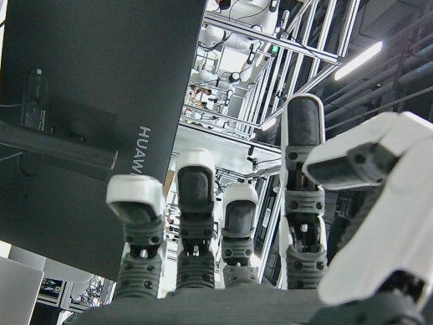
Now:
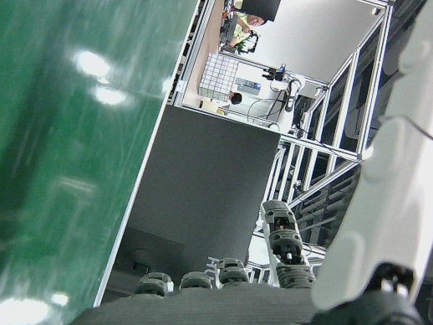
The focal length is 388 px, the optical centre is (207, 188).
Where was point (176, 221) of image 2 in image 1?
[107, 91]
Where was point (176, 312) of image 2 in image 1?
on the gripper
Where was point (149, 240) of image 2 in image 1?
[82, 111]
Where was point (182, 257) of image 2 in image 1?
[114, 127]
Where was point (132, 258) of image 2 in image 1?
[67, 128]
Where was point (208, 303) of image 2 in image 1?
on the gripper
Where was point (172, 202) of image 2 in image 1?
[101, 71]
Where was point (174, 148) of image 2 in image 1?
[100, 15]
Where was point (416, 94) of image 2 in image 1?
out of view
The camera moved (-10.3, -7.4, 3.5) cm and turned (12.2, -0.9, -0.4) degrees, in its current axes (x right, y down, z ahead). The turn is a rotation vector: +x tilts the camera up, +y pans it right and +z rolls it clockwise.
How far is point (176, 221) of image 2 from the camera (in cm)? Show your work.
Match in image 1: (107, 91)
Lens distortion: small
Corrected for the turn = (107, 91) rotated by (-12.2, 0.9, 0.4) degrees = (117, 175)
Disparity in x = 117 - 176 = -59 px
Pixels from centre = 117 - 207 = -90 px
Depth = (focal length * move right - pixels from centre * move ahead) / disparity = (388 * (-10.3) - (-90) * 3.5) / (-59) = (-3996.4 - (-315)) / (-59) = -3681.4 / (-59) = 62.4 cm
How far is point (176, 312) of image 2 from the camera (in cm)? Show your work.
Match in image 1: it moves with the camera, so can't triangulate
Depth by eye ~ 8.8 cm
